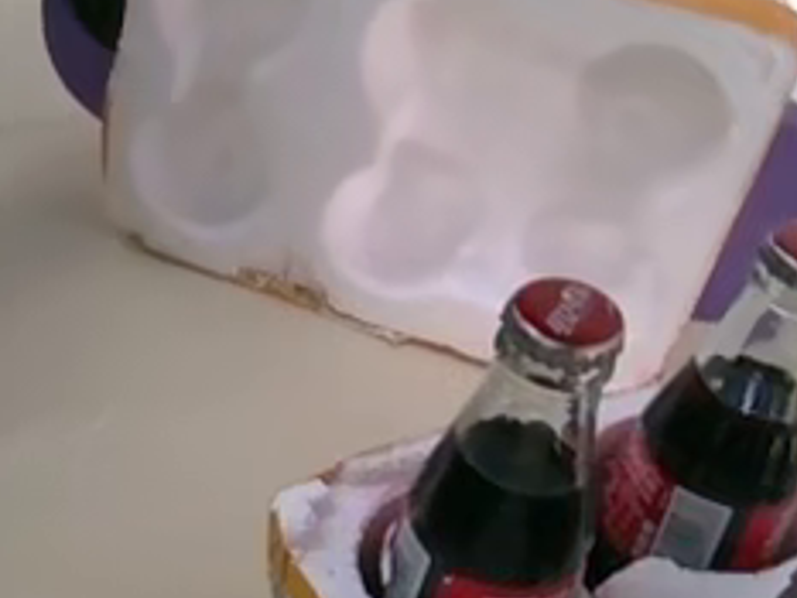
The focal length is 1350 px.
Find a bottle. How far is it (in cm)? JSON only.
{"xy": [706, 476], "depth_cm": 37.5}
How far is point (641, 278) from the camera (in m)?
0.532
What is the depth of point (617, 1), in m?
0.473
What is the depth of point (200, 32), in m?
0.529
